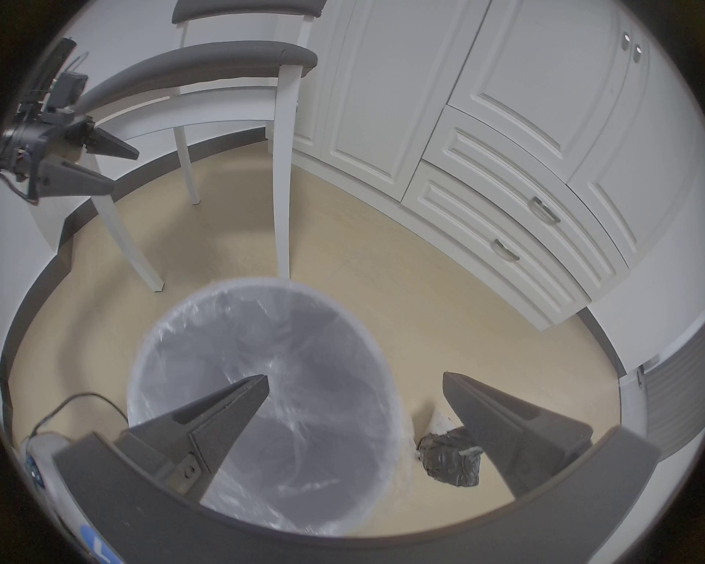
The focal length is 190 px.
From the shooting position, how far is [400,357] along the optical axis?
16.25 inches

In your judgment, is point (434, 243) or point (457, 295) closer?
point (457, 295)

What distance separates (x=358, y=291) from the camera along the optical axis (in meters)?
0.492

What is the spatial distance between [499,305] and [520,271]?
0.491 feet

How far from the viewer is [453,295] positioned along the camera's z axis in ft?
1.880

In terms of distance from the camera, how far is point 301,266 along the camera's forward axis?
494 mm

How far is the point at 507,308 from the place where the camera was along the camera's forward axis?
0.611 m

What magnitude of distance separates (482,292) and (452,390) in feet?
2.296

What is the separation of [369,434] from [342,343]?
0.260 feet

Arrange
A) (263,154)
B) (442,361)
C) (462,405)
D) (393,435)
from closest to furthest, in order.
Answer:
(462,405)
(393,435)
(442,361)
(263,154)

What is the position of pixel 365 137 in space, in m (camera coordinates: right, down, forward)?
(0.050, -0.510, 0.570)

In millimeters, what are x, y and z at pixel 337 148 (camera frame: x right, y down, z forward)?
(-53, -526, 655)

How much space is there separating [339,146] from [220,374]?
0.794m

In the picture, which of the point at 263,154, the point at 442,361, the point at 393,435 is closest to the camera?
the point at 393,435

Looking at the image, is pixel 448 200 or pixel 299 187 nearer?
pixel 448 200

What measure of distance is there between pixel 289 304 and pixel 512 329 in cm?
76.3

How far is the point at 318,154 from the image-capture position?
71.2cm

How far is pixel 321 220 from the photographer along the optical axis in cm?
62.7

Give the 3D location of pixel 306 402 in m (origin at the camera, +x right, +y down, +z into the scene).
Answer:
(-0.052, 0.137, 0.192)

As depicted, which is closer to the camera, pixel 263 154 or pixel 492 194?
pixel 492 194

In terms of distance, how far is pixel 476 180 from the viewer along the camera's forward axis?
0.458 m

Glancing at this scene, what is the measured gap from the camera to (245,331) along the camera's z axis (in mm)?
193

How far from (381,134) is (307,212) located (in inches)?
14.55
